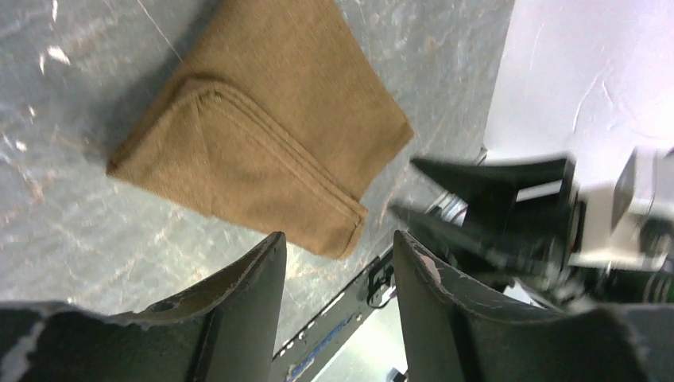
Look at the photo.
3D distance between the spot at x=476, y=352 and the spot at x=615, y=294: 10.5 in
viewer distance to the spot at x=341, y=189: 13.6 in
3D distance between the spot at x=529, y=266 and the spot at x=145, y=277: 9.8 in
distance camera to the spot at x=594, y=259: 8.9 in
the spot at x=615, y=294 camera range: 9.8 in
